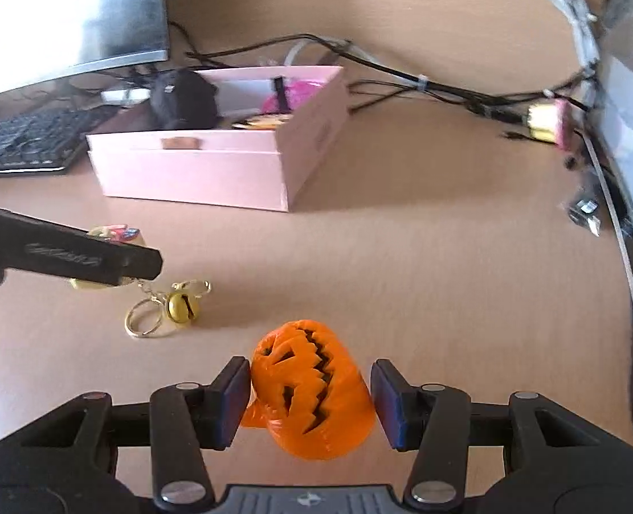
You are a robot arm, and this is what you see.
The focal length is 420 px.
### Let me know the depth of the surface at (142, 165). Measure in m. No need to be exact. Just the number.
0.35

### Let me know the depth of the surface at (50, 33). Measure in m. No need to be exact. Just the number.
0.52

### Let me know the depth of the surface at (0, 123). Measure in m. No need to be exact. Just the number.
0.56

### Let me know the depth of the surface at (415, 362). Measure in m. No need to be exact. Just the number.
0.22

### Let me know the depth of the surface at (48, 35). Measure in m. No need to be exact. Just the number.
0.52

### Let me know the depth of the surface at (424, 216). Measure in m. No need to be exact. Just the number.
0.32

